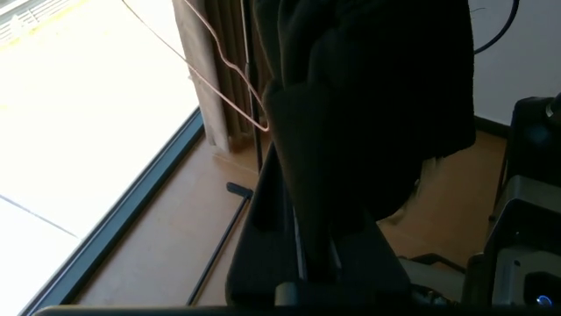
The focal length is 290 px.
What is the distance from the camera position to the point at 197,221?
1327 millimetres

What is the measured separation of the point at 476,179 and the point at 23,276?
206.3 cm

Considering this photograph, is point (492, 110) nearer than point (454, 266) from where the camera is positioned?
No

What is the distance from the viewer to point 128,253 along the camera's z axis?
1.250m

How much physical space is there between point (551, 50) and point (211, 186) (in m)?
1.602

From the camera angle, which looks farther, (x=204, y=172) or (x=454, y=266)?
(x=204, y=172)

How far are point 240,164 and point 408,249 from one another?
2.924ft

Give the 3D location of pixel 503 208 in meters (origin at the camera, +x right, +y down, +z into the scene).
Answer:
(0.382, 0.085, 0.470)

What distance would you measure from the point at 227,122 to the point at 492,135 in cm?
146.9

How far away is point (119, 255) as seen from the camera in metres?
1.243

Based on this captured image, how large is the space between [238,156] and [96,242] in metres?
0.754

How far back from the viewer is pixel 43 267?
1.159m

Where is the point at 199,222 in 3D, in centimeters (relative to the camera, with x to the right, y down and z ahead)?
(-35.8, 30.0, 132.4)

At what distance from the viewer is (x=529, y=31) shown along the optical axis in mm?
1152

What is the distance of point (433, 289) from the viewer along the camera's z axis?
980 millimetres

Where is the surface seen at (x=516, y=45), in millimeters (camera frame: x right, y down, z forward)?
(1034, -484, 1204)

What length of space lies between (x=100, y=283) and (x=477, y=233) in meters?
1.667

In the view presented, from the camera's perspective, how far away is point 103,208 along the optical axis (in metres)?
1.349

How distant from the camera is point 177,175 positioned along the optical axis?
1465 millimetres

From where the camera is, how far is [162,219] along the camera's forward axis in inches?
52.54

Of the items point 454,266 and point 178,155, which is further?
point 178,155
